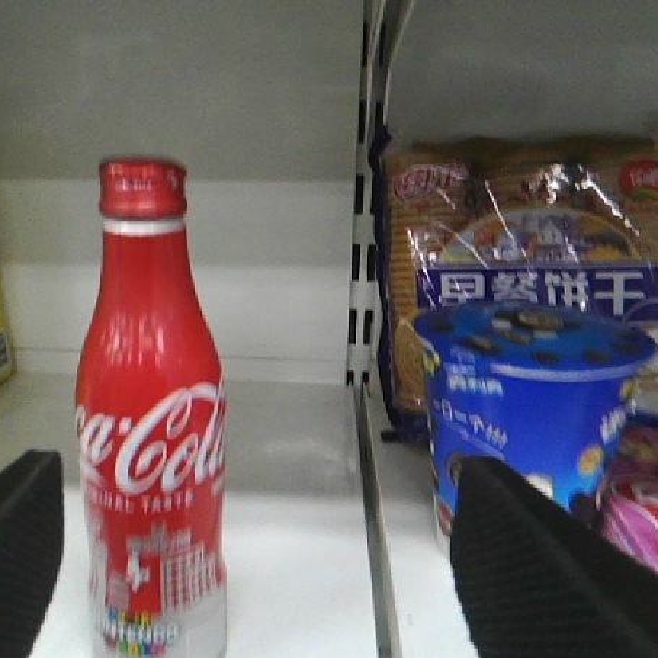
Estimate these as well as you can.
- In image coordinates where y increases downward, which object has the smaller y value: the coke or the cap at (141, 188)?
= the cap
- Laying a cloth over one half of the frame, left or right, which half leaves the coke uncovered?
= right
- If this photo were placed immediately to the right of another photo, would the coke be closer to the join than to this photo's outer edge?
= yes
